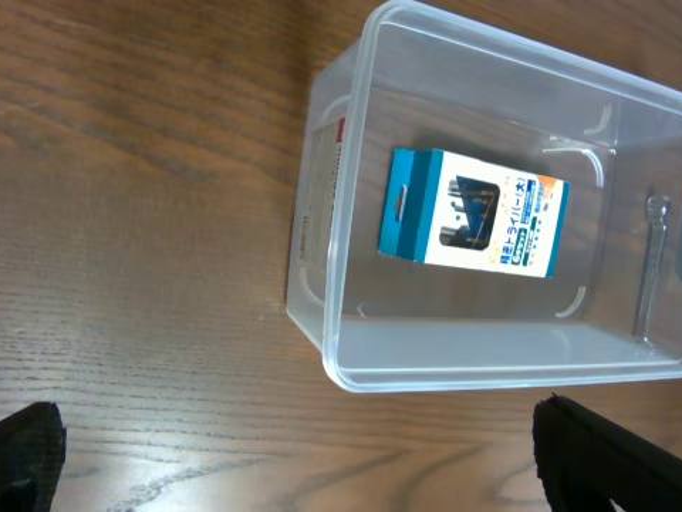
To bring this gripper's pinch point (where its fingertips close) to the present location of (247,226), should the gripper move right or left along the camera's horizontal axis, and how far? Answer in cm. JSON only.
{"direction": "left", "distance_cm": 5.3}

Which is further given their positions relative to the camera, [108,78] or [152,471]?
[152,471]

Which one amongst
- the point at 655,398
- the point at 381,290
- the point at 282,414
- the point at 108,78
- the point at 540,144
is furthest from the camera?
the point at 655,398

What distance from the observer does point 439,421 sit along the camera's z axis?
0.376 metres

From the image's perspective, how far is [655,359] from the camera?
0.361m

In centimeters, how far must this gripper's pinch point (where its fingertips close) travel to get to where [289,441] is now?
24.7

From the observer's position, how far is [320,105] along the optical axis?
29.4cm

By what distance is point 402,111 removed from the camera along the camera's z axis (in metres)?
0.327

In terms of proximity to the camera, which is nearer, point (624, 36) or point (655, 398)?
point (624, 36)

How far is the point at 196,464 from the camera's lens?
0.966 ft

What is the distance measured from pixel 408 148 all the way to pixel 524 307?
6.91 inches

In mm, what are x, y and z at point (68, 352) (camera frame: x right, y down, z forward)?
(-156, 55, 255)

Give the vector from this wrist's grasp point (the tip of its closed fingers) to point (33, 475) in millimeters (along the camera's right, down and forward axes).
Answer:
(-48, 5, -18)

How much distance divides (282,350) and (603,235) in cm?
31.2

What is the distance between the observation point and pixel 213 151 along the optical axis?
0.906ft

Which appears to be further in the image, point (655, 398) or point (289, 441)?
point (655, 398)

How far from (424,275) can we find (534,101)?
0.460 feet

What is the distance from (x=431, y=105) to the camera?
336 millimetres

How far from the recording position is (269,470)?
317 mm

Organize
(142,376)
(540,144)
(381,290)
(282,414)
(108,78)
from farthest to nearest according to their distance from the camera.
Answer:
(540,144) > (381,290) > (282,414) > (142,376) > (108,78)

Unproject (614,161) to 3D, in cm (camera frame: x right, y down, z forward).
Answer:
(24.3, -8.5, 42.3)

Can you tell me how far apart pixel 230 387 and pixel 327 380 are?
0.227 feet

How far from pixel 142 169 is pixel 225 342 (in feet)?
0.384

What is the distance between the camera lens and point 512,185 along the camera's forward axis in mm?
335

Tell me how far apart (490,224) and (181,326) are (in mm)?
220

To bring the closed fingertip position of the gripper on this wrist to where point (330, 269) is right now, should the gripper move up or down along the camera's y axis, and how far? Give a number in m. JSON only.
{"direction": "up", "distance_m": 0.028}

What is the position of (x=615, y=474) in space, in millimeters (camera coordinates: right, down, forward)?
(43, 34, 74)
